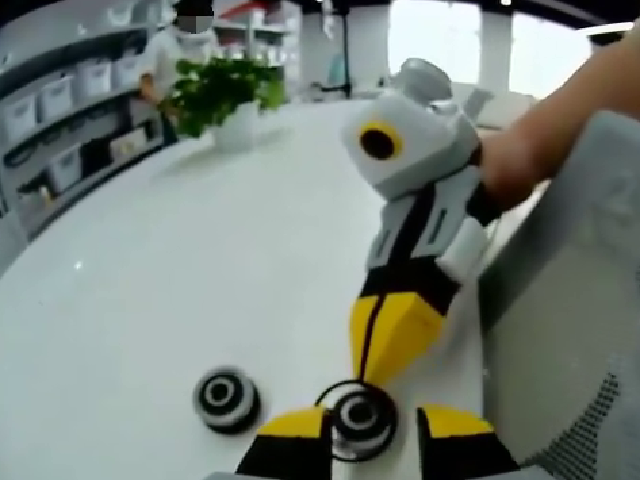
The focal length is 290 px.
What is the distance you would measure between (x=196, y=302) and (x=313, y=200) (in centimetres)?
21.5

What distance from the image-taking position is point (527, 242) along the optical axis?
198mm

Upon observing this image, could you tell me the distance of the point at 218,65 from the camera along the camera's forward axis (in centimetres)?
64.1

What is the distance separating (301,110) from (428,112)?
1.40 metres

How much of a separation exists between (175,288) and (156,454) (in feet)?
0.57

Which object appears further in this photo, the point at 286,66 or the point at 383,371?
the point at 286,66

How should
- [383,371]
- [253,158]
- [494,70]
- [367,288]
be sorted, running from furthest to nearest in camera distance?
[494,70], [253,158], [367,288], [383,371]

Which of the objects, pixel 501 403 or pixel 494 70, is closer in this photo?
pixel 501 403

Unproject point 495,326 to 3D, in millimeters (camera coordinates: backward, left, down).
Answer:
(-221, -161, 78)

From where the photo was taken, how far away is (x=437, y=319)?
127 mm

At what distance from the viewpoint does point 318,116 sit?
110.2cm

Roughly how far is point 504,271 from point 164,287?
13.55 inches

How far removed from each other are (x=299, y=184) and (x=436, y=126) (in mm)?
334

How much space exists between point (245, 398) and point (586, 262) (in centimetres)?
24.6

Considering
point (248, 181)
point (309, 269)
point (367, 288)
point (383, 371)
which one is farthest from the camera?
point (248, 181)

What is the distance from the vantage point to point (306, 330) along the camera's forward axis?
21.1 centimetres

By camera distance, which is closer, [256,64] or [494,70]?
[256,64]

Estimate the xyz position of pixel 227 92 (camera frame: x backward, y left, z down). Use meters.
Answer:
(-0.663, 0.253, -0.388)

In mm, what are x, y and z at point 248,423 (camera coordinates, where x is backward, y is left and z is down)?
(-149, 50, 111)

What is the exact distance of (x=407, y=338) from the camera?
0.12m

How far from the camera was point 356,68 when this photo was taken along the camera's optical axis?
15.349ft

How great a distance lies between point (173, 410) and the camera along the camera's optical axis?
160 mm

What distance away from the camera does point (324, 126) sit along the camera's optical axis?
2.948ft
